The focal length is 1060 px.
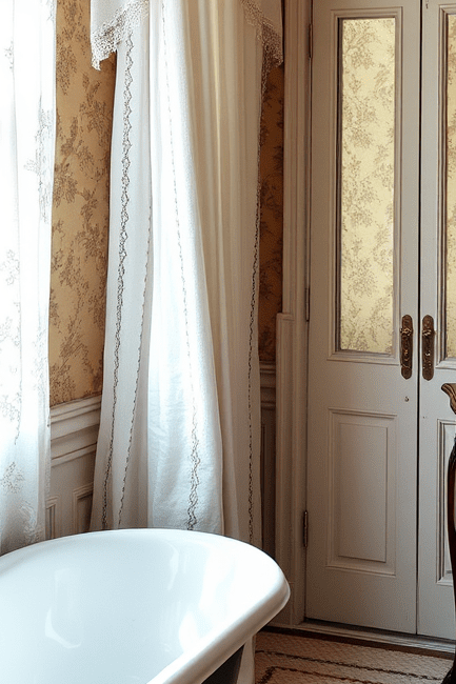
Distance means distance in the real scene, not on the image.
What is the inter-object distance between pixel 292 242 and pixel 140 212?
71cm

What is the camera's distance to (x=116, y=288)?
308cm

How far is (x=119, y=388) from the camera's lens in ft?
10.1

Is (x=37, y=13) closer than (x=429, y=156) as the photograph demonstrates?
Yes

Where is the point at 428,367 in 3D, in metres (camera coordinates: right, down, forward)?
(0.65, 0.08, 3.45)

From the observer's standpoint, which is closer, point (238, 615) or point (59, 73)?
point (238, 615)

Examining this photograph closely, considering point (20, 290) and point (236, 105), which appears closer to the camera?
point (20, 290)

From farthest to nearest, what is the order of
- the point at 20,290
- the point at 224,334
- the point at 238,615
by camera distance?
the point at 224,334, the point at 20,290, the point at 238,615

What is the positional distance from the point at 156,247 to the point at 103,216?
231mm

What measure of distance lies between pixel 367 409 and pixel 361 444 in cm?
12

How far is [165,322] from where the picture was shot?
10.0ft

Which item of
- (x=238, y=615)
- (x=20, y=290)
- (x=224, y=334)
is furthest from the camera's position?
(x=224, y=334)

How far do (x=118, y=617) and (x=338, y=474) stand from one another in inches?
46.8

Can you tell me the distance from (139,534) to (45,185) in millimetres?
898

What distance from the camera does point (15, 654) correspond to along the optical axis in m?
2.49

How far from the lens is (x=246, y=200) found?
331 cm

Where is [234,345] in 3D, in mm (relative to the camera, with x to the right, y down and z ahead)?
(21, 8, 3216)

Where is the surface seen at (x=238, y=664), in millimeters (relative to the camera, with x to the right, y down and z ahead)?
(27, 684, 2360)

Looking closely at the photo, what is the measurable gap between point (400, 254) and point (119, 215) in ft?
3.16

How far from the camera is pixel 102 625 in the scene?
2.63 meters

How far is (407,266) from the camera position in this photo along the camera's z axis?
135 inches

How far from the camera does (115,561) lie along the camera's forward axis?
2.68m

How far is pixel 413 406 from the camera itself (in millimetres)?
3488
